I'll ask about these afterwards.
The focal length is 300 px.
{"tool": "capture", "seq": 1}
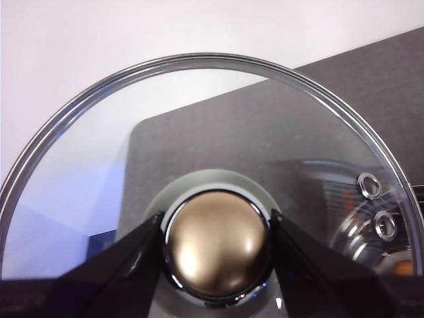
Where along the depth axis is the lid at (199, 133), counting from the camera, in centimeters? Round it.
I'd estimate 74 centimetres.
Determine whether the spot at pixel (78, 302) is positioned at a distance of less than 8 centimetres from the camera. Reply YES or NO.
YES
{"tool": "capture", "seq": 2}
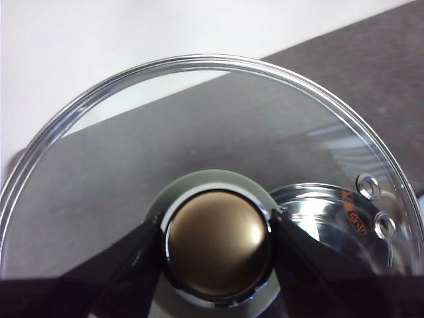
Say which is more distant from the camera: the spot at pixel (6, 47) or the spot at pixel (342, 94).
My answer is the spot at pixel (342, 94).
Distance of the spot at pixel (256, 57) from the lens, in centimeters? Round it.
The spot at pixel (256, 57) sits about 78 centimetres away.
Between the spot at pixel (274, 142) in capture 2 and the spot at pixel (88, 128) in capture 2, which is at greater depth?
I'd go with the spot at pixel (88, 128) in capture 2.
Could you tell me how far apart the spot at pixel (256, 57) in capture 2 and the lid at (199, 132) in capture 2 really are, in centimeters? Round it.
That's roughly 26 centimetres.
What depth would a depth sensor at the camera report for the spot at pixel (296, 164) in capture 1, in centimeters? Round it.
About 59 centimetres.
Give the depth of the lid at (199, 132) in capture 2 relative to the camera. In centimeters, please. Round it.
Around 70 centimetres.
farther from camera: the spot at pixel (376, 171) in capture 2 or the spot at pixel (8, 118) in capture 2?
Looks like the spot at pixel (8, 118) in capture 2.
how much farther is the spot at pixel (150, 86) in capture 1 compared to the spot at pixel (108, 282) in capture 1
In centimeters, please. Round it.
Roughly 64 centimetres farther from the camera.
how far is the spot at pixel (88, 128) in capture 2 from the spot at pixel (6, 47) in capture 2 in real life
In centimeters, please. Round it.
25 centimetres or so.
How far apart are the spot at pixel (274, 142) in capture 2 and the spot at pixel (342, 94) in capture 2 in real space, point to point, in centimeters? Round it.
That's roughly 20 centimetres.
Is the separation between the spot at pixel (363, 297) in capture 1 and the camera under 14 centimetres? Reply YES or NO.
YES
